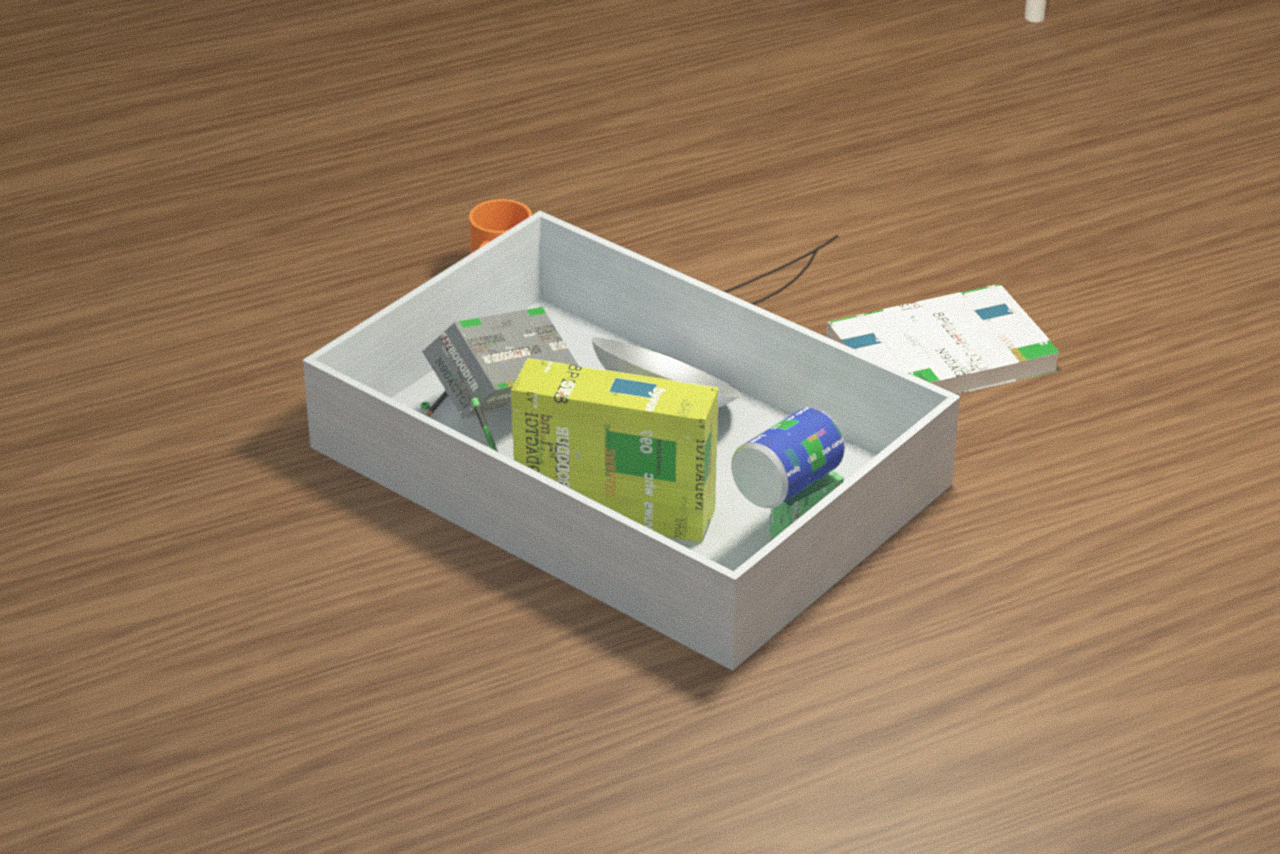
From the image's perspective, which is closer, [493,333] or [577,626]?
[577,626]

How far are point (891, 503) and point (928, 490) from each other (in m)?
0.08

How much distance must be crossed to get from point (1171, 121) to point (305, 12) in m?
1.23

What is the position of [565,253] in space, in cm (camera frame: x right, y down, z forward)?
(-8.9, -20.7, 325.9)

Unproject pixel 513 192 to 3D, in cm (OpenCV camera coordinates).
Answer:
(-16.3, -30.3, 352.8)

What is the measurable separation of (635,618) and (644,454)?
0.580 feet

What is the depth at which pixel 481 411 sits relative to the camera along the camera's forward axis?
299.0cm

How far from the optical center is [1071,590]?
2886mm

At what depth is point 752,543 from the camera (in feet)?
9.66

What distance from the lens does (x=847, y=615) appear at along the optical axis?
285.3cm

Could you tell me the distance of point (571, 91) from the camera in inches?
147.26

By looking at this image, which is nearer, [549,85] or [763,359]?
[763,359]

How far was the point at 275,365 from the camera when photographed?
3.22 metres

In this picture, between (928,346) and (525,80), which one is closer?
(928,346)

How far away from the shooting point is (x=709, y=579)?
273.8 centimetres

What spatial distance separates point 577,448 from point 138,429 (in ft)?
1.78

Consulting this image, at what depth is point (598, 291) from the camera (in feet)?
10.67

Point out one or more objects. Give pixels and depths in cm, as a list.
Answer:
- book (953,340): 321.2 cm
- pencil (484,424): 298.0 cm
